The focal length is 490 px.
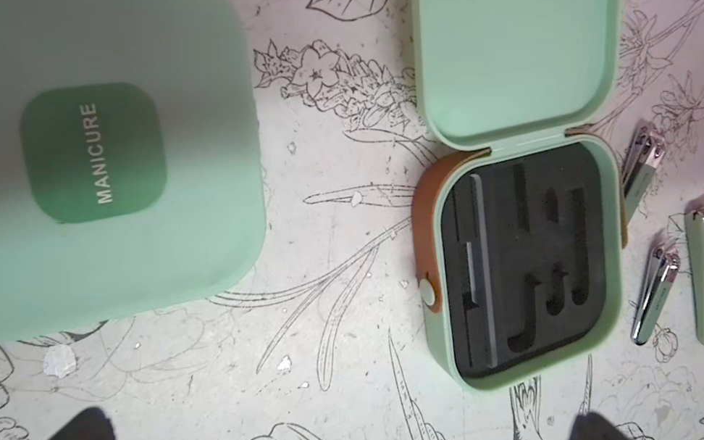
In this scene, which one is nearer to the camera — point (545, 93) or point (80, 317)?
point (80, 317)

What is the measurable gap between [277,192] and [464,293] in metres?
0.099

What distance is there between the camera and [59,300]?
16.0cm

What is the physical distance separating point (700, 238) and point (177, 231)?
0.293m

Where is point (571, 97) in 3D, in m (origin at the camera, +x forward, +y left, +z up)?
(0.251, -0.114, 0.061)

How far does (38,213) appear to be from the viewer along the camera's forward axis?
15.3cm

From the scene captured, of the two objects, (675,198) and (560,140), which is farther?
(675,198)

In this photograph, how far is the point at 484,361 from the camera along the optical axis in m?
0.247

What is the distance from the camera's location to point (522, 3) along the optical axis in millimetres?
229

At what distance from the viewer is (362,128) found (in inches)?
8.44

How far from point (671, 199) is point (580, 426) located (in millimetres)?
249

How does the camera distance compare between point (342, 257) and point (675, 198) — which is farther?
point (675, 198)

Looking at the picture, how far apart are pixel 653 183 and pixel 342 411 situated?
0.212 meters

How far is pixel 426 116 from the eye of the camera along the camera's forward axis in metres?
0.216

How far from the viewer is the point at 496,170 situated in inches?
8.97

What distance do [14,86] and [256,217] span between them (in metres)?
0.084

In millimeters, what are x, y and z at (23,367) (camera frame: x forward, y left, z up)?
(187, 123, -50)

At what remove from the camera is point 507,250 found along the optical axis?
0.239 meters

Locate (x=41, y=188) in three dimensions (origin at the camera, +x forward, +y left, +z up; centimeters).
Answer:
(15.2, 9.8, 1.0)

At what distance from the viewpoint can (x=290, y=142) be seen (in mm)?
204

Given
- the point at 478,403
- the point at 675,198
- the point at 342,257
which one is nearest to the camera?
the point at 342,257

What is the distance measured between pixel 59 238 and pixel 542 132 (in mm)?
210

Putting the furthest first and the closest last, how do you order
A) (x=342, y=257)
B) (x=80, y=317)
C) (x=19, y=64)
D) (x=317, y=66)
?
(x=342, y=257)
(x=317, y=66)
(x=80, y=317)
(x=19, y=64)
